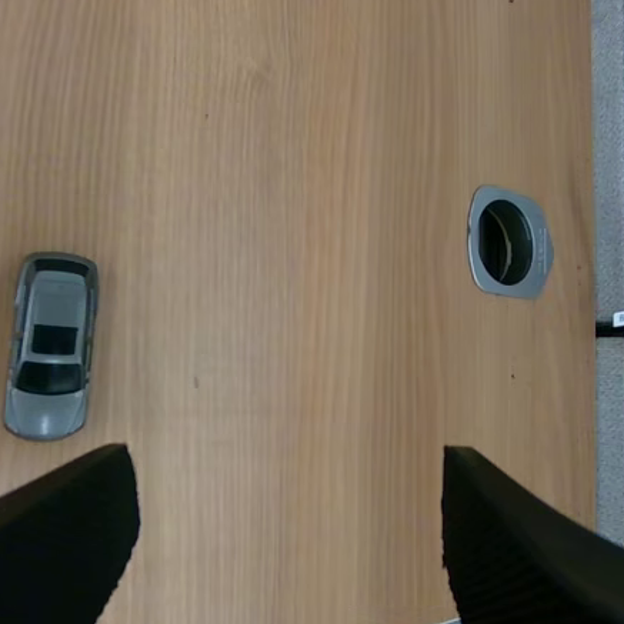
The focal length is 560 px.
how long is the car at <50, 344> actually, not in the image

~6.8 centimetres

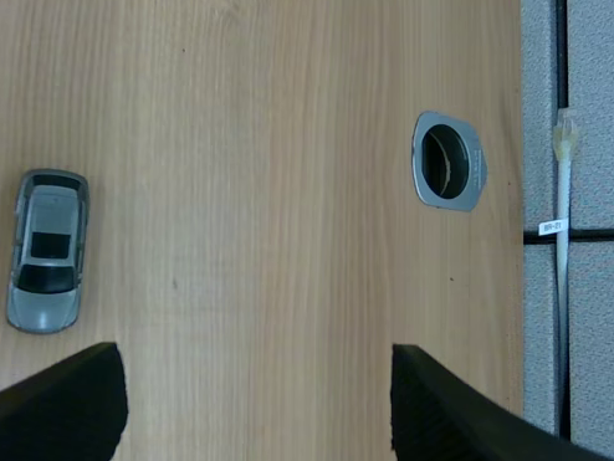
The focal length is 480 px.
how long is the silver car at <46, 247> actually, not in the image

~6.6 centimetres

